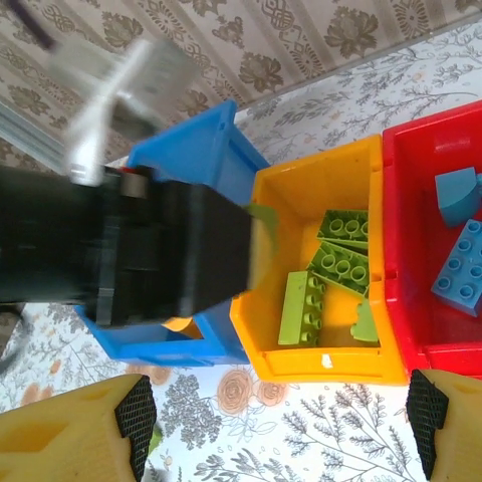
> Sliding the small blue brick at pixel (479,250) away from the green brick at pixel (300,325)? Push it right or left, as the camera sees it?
Right.
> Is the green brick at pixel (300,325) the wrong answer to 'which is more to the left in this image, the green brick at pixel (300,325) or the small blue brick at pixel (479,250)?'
No.
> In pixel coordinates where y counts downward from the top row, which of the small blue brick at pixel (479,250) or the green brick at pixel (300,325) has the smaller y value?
The small blue brick.
